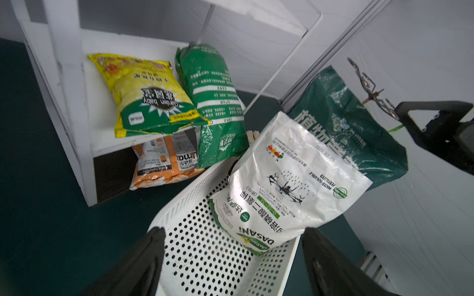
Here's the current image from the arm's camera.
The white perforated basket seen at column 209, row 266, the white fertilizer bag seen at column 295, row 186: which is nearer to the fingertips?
the white fertilizer bag
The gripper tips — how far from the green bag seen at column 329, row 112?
around 27.5cm
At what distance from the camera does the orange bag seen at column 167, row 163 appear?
around 31.2cm
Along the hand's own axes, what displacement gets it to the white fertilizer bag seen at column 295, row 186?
10.3cm to the right, 10.0cm down, 15.7cm forward
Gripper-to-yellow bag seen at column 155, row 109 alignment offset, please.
9.3cm to the left, 3.2cm up
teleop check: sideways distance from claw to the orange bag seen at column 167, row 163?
12.6cm to the left
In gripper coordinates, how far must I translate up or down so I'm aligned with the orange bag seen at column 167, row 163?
8.5cm down
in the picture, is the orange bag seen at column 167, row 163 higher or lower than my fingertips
higher
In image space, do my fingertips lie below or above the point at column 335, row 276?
above
